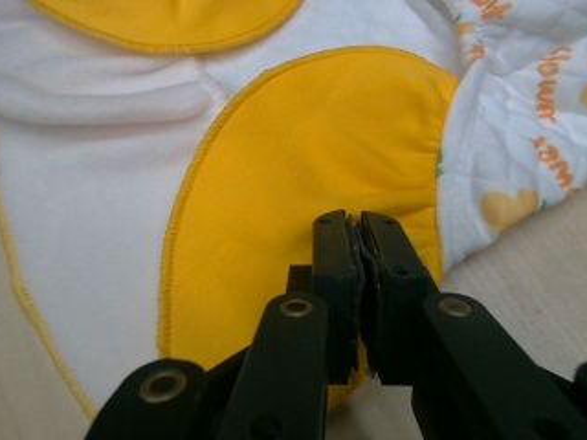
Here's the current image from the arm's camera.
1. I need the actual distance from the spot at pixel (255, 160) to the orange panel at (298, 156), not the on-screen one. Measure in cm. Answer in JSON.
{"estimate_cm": 1.1}
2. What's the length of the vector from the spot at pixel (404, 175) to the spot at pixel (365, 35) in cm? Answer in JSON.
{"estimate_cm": 7.0}
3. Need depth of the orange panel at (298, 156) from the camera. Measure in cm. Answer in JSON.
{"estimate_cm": 10.0}
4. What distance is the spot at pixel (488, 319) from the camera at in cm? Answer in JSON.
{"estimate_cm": 6.3}
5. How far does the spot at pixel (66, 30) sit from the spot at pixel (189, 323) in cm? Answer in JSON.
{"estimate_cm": 12.9}
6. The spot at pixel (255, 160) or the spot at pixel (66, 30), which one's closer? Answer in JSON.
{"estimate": "spot at pixel (255, 160)"}
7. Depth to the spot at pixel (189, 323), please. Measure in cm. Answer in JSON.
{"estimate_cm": 9.1}
